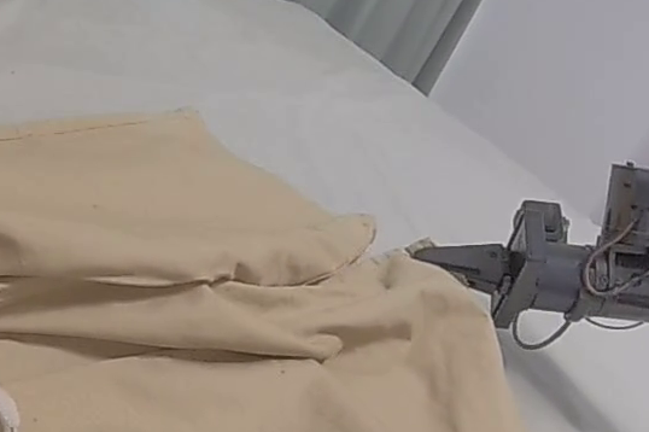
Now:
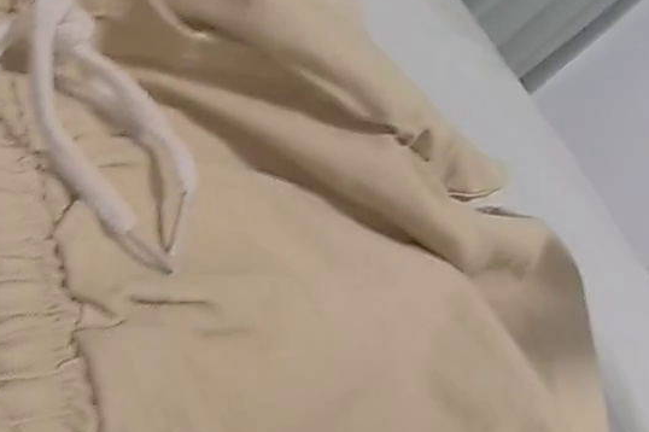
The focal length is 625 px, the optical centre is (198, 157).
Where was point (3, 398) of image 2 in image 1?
out of view
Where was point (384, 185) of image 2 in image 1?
[207, 330]
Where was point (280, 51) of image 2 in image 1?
[65, 273]
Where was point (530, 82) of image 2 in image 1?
[424, 79]
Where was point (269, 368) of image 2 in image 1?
out of view
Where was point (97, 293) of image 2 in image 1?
out of view
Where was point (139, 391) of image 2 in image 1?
out of view
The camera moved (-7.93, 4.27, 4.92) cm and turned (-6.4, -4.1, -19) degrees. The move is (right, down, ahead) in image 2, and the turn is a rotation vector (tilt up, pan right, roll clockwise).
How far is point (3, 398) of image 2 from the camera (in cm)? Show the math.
Same point in image 1: out of view, so can't triangulate
Depth ~ 11.9 cm
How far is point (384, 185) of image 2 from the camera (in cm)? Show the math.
Same point in image 1: (207, 330)
Lens distortion: small
Corrected for the turn = (207, 330) rotated by (6.4, 4.1, 19) degrees = (206, 259)
Parallax in x = 206 - 384 = -178 px
Pixels from centre = 206 - 198 = 8 px
Depth = (focal length * move right - pixels from centre * move ahead) / parallax = (625 * (-7.93) - 8 * 4.92) / (-178) = (-4956.25 - 39.36) / (-178) = -4995.61 / (-178) = 28.1 cm
